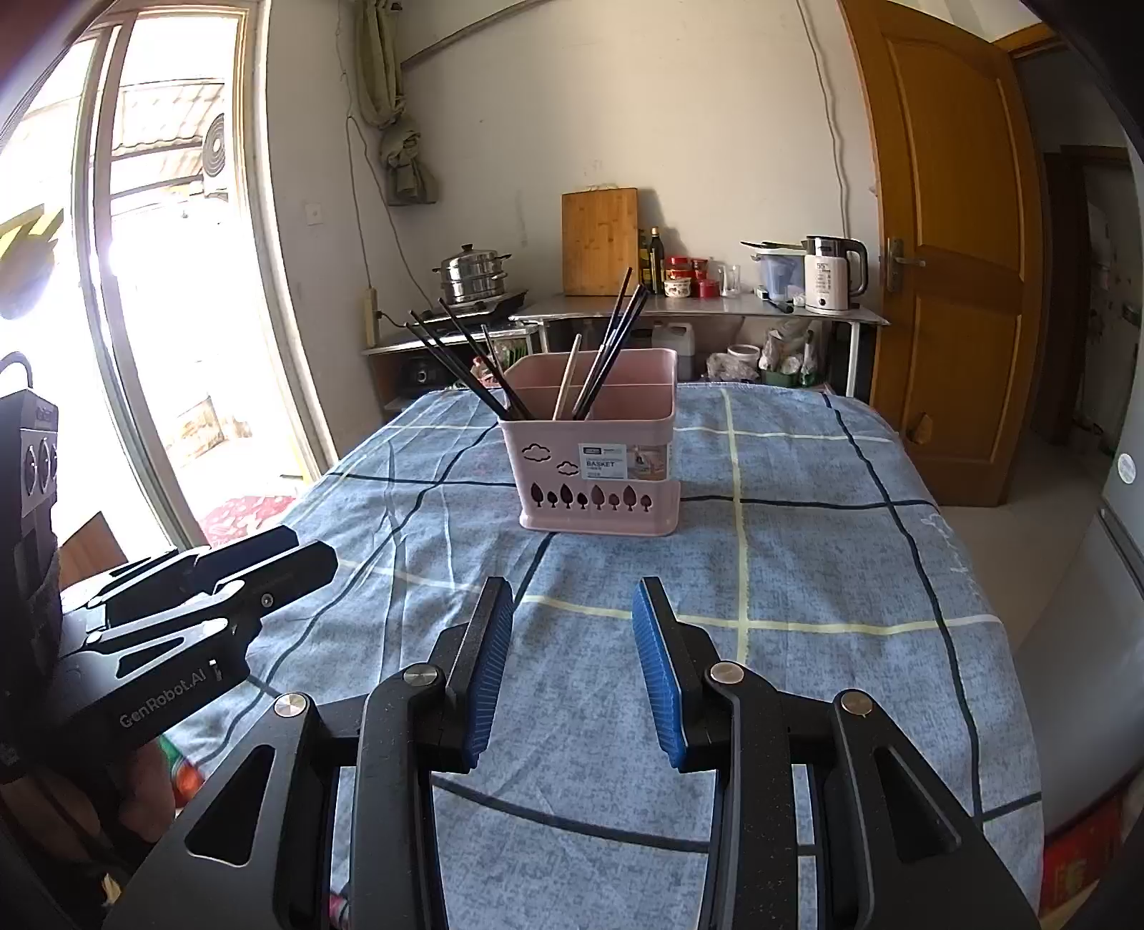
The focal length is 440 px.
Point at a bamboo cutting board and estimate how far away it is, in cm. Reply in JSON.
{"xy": [598, 221], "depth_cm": 148.4}
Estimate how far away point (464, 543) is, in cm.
39.5
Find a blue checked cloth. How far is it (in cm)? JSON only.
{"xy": [820, 566], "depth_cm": 30.3}
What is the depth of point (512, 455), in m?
0.38
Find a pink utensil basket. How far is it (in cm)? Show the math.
Pixel: (598, 473)
Edges: (507, 447), (671, 441)
Apparent span = sqrt((671 - 507)**2 + (447 - 441)**2) = 164 px
True span ~ 13.8 cm
Depth = focal length * true span / apparent span = 440 * 13.8 / 164 = 37.0 cm
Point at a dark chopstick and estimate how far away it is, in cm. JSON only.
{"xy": [514, 398], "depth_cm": 37.3}
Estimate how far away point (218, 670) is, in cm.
8.3
